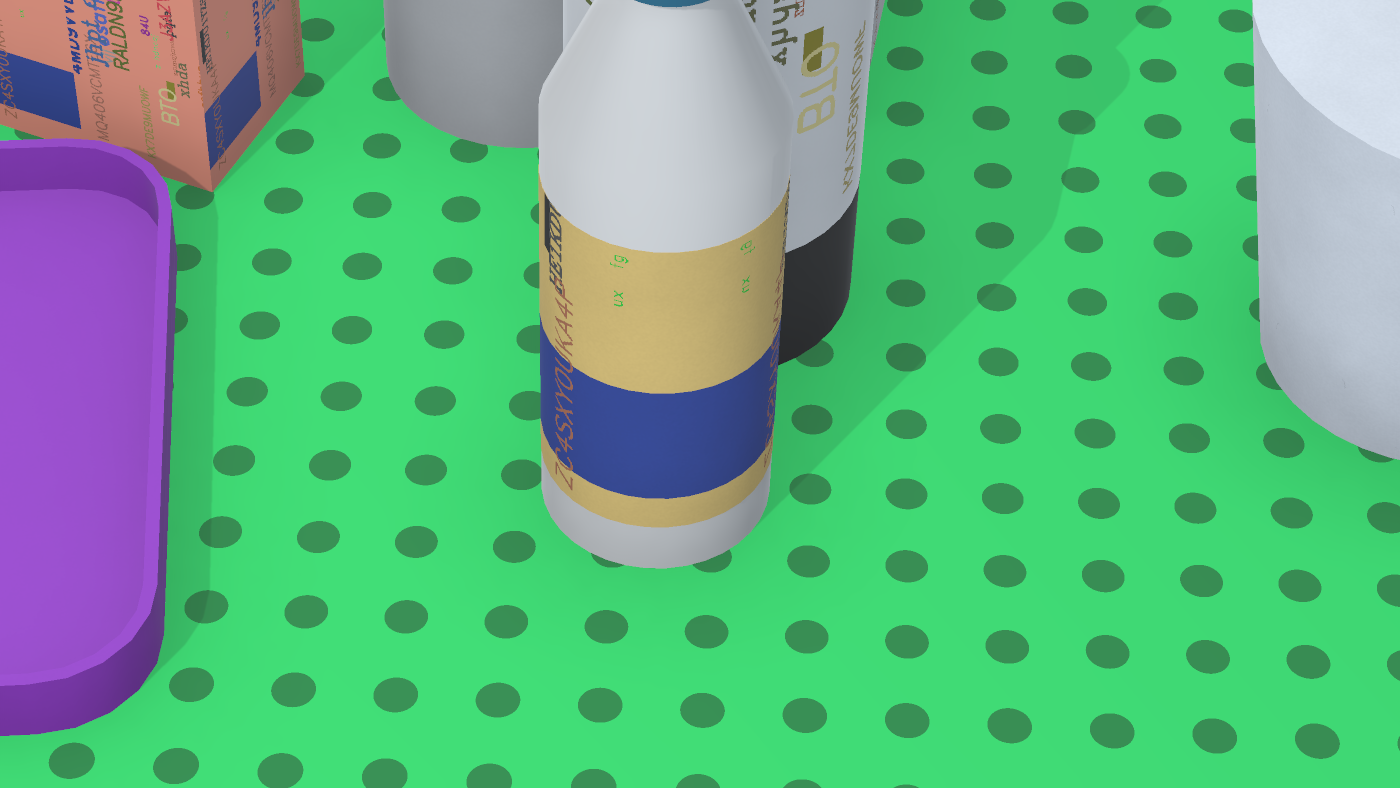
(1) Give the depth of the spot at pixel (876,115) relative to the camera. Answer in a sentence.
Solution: It's about 92.3 centimetres away.
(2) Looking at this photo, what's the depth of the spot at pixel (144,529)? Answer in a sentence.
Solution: The camera is 80.4 centimetres from the spot at pixel (144,529).
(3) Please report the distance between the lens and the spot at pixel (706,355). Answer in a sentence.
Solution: Its depth is about 75.4 centimetres.
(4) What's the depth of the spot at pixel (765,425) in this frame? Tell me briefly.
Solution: Around 79.2 centimetres.
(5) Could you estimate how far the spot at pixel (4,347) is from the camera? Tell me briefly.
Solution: Depth: 84.6 centimetres.
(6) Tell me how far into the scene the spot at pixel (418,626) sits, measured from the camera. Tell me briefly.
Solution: 79.0 centimetres from the camera.
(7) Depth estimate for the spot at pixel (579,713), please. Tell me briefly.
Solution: Roughly 77.3 centimetres from the viewpoint.
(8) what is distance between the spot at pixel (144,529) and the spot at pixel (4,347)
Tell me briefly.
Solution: About 7.5 centimetres, straight-line.
